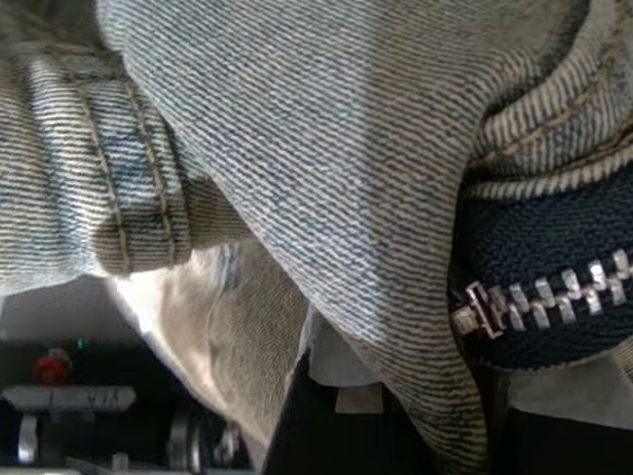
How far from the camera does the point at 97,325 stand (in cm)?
61.9

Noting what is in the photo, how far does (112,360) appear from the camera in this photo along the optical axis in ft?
2.070

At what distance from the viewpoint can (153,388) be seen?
638 mm

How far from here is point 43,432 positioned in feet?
2.207

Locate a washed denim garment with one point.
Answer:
(323, 89)
